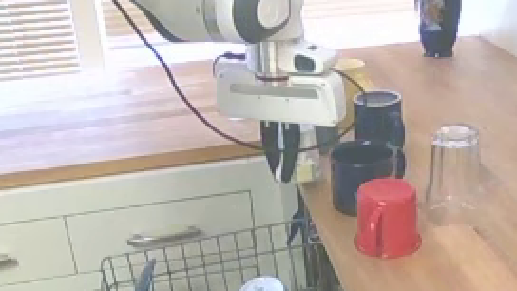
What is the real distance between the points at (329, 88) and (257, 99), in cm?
12.1
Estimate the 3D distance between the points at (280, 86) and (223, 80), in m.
0.09
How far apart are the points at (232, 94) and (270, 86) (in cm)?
6.5
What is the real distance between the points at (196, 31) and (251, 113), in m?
0.18
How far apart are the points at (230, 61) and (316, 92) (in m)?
0.15
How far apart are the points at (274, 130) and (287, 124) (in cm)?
2.5
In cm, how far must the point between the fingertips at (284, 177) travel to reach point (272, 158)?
3.7
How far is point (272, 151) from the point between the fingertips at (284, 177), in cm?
4.8
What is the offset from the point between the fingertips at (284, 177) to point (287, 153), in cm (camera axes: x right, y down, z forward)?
0.7, -3.7, -3.1
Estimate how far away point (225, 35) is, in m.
0.94
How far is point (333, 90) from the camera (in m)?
1.03
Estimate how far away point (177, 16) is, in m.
0.96
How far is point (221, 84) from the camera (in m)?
1.10
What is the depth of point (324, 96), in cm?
104.1
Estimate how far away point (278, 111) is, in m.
1.08
